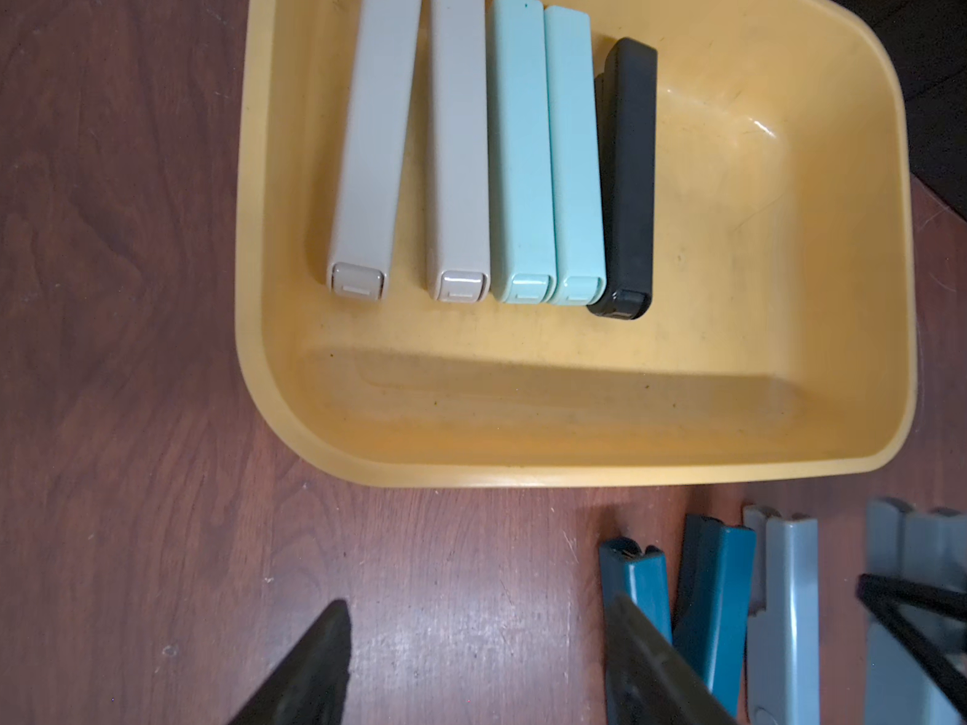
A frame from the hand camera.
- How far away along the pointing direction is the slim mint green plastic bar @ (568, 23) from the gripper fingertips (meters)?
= 0.208
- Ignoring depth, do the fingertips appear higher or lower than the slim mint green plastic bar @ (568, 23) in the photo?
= lower
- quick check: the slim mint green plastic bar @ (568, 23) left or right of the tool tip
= right
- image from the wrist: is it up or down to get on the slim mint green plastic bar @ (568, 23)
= up
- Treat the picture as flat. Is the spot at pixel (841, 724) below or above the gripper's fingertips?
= below
